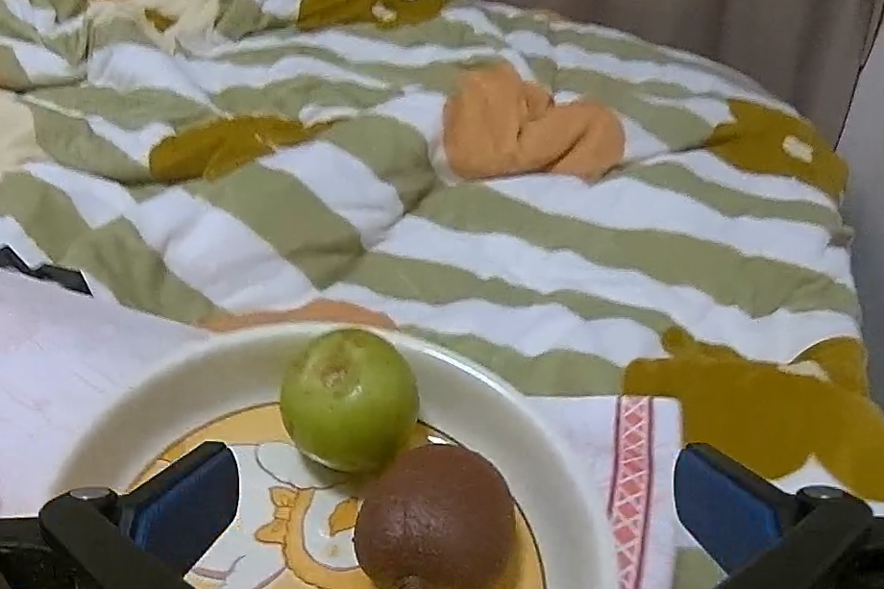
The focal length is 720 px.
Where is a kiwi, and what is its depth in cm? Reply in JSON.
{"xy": [435, 524], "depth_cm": 21.8}
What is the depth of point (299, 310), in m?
0.575
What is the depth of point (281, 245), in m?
0.612
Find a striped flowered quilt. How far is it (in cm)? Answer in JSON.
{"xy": [344, 169], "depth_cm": 68.2}
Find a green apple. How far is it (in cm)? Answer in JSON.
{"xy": [350, 399], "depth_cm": 24.5}
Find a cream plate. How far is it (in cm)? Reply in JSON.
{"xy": [110, 425], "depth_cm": 24.4}
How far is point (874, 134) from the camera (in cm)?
97.6
